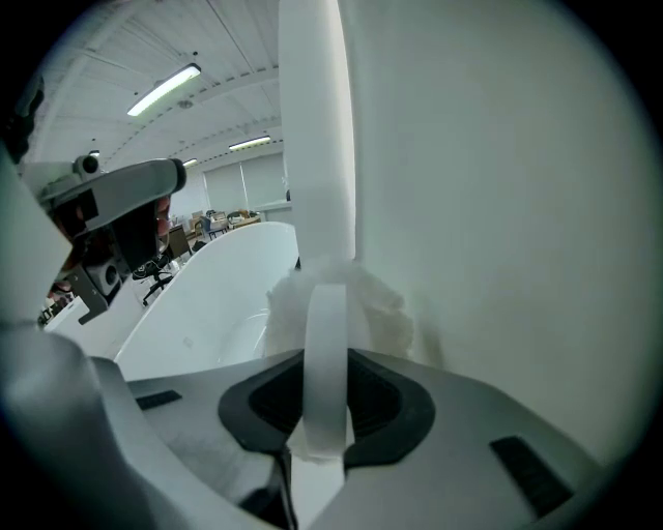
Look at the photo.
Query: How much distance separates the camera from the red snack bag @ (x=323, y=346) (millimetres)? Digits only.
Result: not in the image
Query: What's the z-distance of the glossy white oval bathtub @ (x=223, y=274) from the camera (millimetres)? Digits only.
Result: 793
Query: What depth would a depth sensor at the camera report for the spot at pixel (x=316, y=157) (millimetres)? Digits only.
Result: 355
